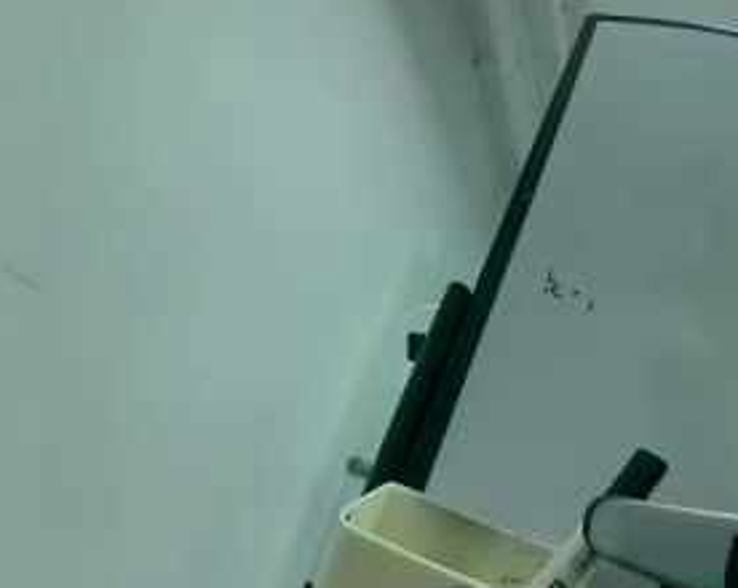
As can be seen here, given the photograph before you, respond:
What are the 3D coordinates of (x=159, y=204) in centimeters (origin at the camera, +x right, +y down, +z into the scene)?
(-60.4, -27.1, 118.4)

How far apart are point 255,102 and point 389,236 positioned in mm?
893

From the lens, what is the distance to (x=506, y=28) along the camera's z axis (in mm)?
2211

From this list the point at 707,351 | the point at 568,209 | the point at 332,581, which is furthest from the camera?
the point at 568,209

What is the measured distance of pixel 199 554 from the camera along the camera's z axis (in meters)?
1.217

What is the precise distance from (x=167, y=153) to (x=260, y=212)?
1.221 feet

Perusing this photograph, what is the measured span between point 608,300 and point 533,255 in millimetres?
75

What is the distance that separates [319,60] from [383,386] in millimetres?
1492

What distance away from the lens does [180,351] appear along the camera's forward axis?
4.080 feet

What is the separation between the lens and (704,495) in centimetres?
17.6

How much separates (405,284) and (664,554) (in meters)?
2.093

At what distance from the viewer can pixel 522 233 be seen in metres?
0.343

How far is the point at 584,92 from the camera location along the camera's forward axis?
43.8 cm

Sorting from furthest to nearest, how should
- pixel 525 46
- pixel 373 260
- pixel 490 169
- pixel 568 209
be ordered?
pixel 490 169, pixel 525 46, pixel 373 260, pixel 568 209

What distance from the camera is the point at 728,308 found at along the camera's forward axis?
23.7cm

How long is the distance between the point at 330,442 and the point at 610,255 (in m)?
1.661

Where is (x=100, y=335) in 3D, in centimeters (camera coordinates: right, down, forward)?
(-73.5, 8.0, 106.1)

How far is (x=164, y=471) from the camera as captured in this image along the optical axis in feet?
3.852

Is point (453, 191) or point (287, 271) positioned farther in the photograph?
point (453, 191)

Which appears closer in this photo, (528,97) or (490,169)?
(528,97)

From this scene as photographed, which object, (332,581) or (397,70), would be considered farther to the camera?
(397,70)

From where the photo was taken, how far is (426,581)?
13.4cm

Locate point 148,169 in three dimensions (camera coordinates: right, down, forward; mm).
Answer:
(-624, -365, 1150)
